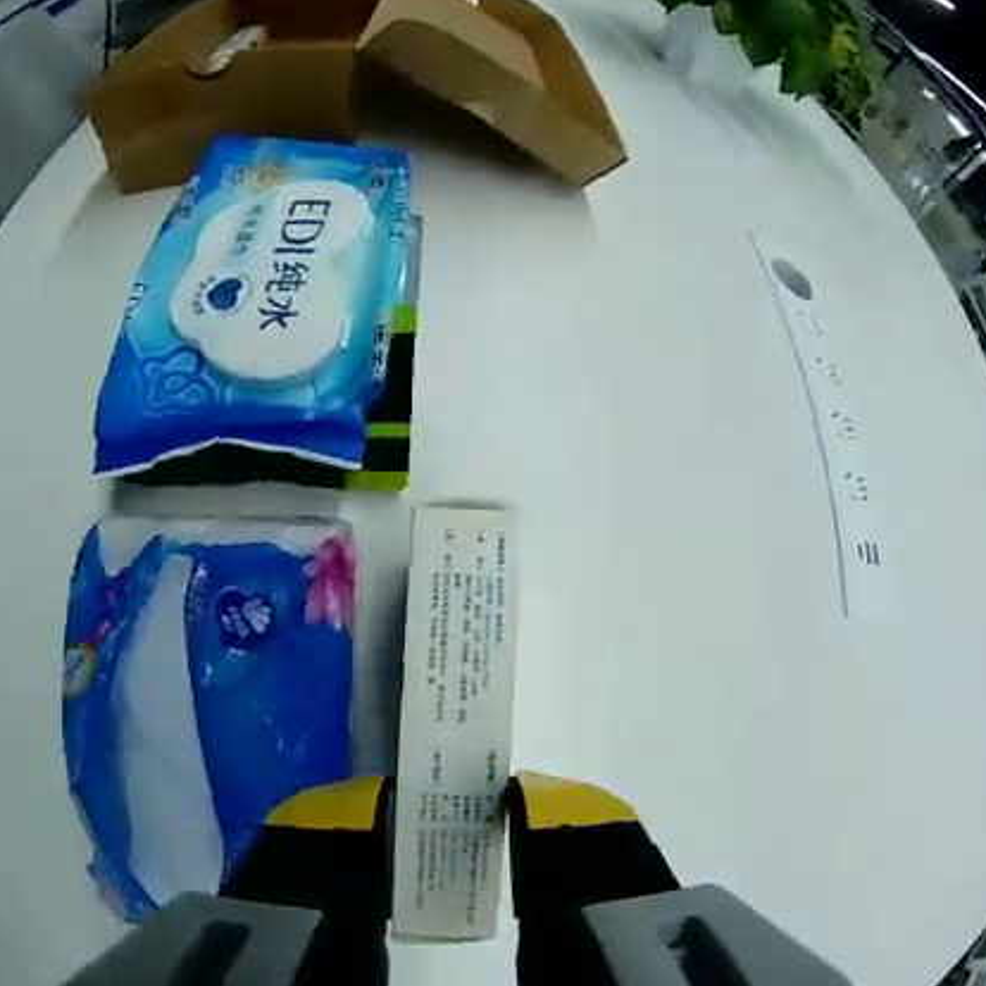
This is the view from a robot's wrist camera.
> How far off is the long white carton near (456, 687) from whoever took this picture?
11.9 cm
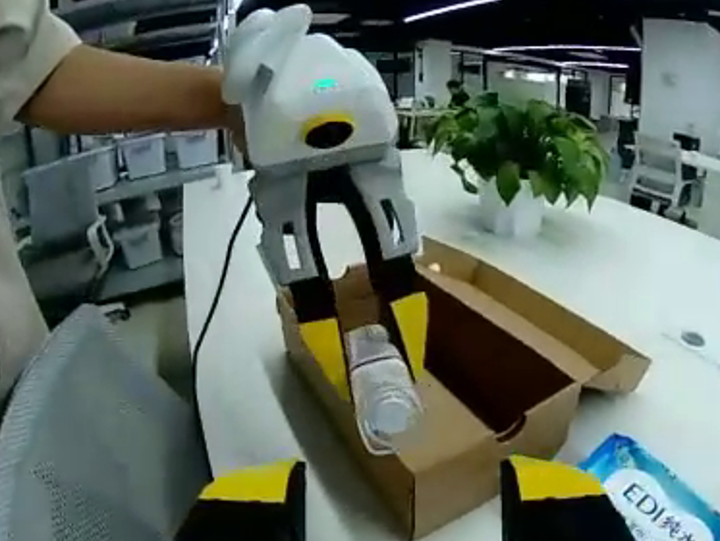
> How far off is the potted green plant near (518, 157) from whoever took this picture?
70.8 cm
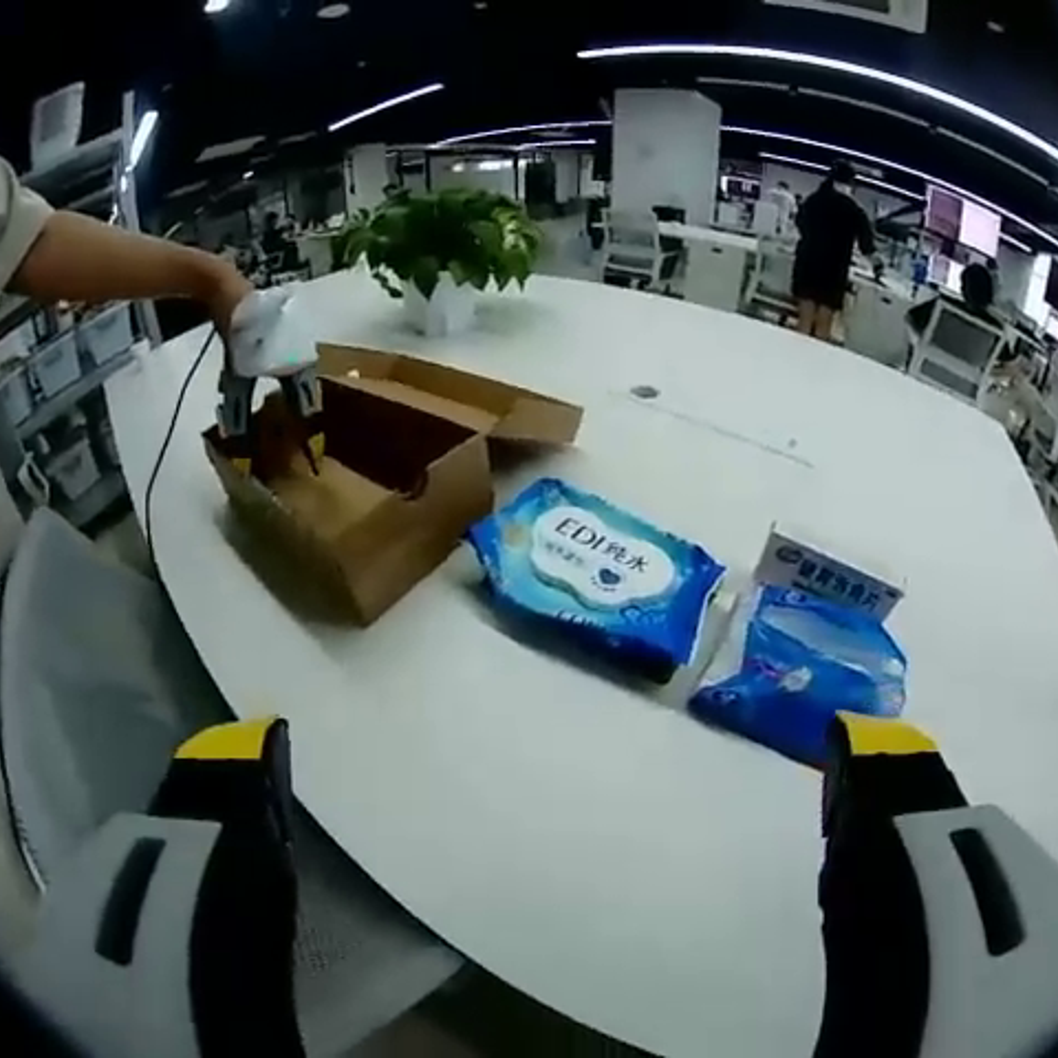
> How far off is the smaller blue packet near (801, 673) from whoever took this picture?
23.6 cm
